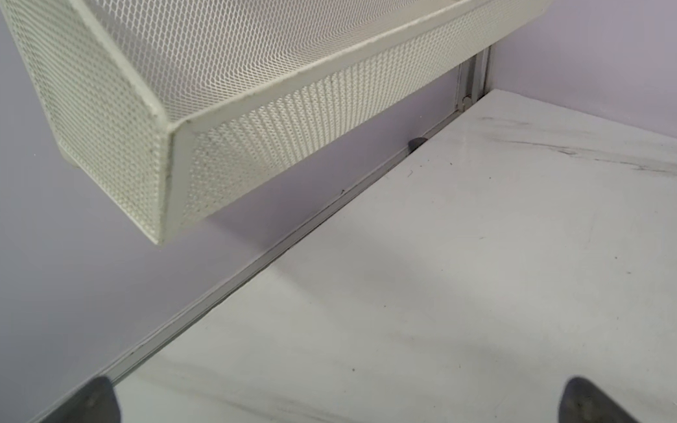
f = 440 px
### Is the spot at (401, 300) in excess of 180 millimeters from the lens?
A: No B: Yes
B

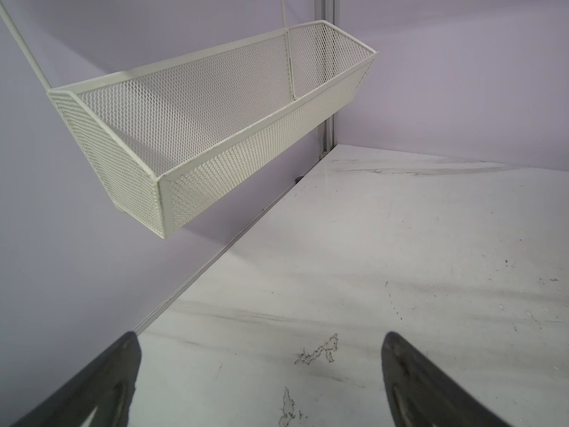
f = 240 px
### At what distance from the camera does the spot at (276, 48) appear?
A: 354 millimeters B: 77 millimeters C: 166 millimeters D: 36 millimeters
A

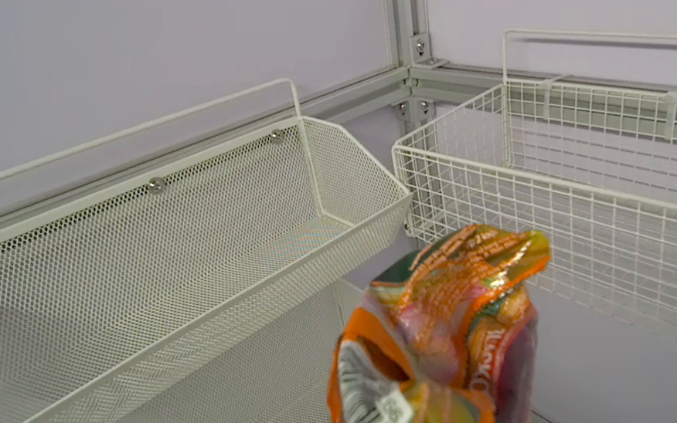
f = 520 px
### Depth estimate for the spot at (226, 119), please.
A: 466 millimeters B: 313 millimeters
A

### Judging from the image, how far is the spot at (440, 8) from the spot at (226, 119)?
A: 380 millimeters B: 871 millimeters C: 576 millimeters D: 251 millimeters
D

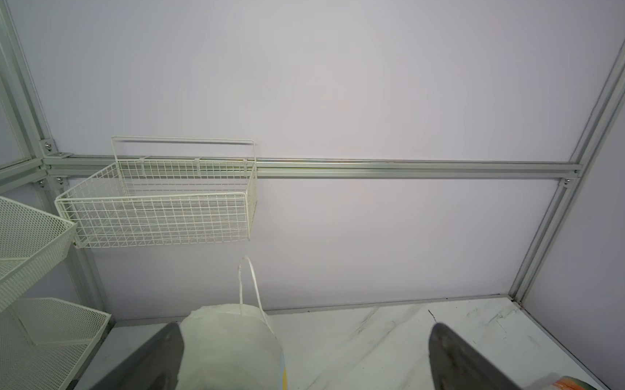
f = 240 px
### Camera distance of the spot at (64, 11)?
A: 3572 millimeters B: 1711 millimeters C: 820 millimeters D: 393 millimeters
D

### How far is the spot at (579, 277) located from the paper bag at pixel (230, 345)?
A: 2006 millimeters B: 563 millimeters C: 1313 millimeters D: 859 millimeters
D

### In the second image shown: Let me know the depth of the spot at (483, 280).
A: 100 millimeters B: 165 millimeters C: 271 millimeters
C

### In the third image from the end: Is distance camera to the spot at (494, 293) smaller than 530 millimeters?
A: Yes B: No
A

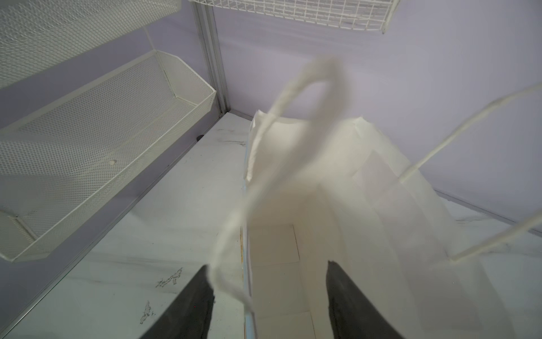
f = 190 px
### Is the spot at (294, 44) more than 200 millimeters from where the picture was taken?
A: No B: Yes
B

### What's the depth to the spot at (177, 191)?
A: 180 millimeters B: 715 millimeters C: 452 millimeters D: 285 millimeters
C

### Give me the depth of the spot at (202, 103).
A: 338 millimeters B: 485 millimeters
A

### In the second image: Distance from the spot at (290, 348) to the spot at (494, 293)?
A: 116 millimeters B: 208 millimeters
B

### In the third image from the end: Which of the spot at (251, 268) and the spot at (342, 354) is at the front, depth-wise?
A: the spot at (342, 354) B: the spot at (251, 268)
A

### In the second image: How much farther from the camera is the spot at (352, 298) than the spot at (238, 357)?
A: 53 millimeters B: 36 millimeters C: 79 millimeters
B

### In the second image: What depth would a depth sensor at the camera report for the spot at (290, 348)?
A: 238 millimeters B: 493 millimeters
A

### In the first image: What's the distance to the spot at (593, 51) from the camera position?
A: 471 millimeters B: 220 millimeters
A

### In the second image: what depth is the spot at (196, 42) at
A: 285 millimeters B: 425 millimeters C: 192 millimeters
A

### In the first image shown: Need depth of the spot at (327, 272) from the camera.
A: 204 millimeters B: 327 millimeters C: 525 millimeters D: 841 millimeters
B

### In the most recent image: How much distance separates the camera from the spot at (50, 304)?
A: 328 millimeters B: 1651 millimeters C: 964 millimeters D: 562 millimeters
A

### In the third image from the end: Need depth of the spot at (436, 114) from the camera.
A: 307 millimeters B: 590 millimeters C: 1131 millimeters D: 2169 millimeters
B

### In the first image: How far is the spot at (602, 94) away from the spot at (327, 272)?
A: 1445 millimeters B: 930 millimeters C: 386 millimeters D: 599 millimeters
C

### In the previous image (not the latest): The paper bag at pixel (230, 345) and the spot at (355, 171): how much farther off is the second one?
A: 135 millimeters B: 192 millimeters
B

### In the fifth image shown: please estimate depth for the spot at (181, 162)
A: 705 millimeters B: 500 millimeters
B

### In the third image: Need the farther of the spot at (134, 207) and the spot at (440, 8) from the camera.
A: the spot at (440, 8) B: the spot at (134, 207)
A

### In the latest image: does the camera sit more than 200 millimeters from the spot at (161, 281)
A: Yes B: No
A

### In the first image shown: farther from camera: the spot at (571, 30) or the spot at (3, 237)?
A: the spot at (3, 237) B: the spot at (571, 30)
B

